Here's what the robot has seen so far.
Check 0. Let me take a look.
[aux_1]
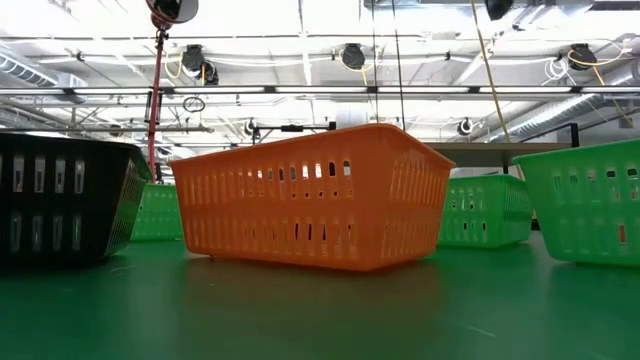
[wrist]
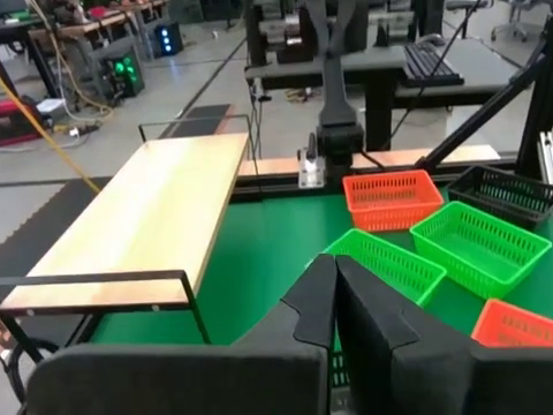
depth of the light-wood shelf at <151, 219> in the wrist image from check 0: about 0.487 metres
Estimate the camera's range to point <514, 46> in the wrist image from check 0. about 3.456 metres
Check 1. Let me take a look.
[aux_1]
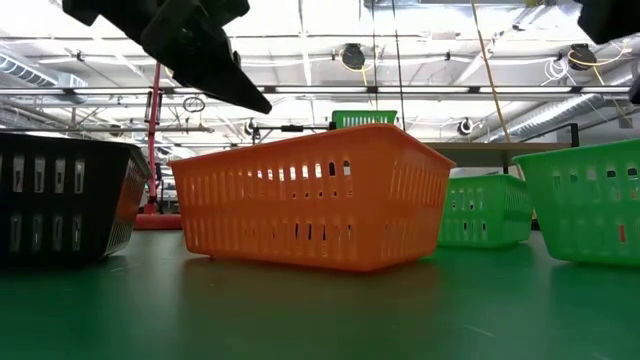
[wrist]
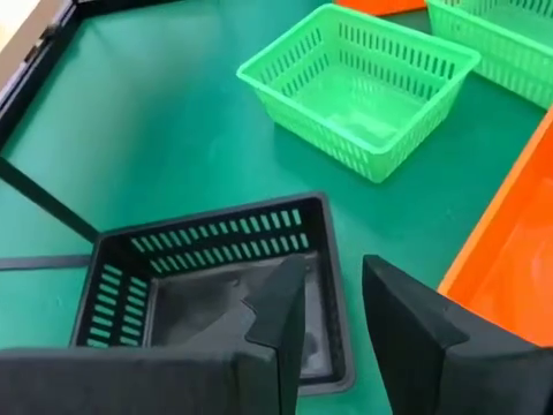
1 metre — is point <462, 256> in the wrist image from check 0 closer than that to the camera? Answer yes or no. yes
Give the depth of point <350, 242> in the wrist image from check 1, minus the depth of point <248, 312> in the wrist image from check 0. -0.265 metres
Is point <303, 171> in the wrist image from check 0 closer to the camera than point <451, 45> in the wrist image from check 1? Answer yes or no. no
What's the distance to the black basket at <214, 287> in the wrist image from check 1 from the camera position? about 0.274 metres
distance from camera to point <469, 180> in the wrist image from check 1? about 0.268 metres
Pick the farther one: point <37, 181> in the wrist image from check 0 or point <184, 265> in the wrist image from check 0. point <37, 181> in the wrist image from check 0
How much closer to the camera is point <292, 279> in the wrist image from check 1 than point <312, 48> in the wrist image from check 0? 0.353 metres
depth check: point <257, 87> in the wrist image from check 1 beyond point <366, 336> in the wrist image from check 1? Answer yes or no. yes
